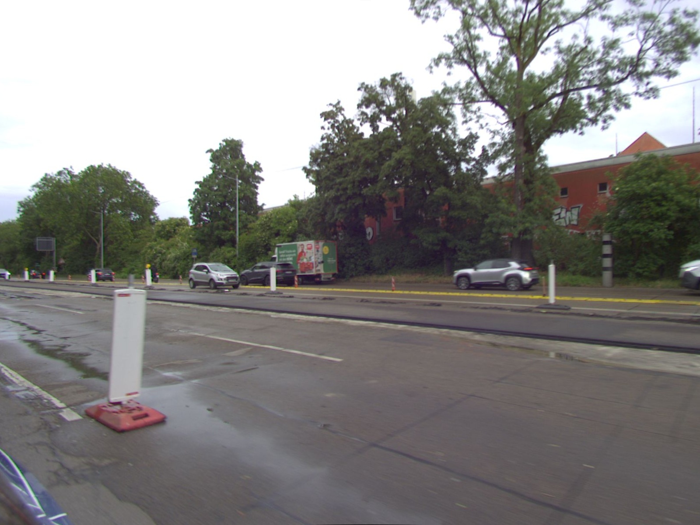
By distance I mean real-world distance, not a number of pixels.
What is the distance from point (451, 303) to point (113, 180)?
6973cm

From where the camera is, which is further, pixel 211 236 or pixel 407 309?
pixel 211 236

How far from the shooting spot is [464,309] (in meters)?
13.4

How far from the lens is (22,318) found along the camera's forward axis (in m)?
15.9

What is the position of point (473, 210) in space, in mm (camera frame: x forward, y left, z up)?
(24990, -7144, 2953)

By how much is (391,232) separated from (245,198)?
19.4 m

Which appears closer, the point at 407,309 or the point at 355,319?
the point at 355,319

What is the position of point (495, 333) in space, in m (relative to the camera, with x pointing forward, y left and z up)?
(9.08, -3.06, -1.45)

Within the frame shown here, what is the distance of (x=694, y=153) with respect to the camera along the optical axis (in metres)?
23.9

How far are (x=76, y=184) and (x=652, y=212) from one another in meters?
79.8

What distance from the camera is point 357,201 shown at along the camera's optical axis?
28.3 meters

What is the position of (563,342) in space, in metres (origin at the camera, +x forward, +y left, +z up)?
(7.99, -3.99, -1.46)

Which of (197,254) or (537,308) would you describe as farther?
(197,254)

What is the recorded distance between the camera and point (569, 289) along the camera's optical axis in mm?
20541

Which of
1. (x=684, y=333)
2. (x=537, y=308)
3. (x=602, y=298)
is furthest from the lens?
(x=602, y=298)

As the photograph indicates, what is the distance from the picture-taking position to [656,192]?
18163 millimetres

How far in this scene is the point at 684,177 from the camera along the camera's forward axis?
1949 centimetres

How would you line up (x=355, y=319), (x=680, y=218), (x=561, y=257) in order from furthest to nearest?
1. (x=561, y=257)
2. (x=680, y=218)
3. (x=355, y=319)

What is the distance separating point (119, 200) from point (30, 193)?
1868 centimetres

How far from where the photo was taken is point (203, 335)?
33.4ft

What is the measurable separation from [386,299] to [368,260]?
45.8 feet

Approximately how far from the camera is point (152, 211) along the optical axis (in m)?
79.6

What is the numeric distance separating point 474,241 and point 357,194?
895cm
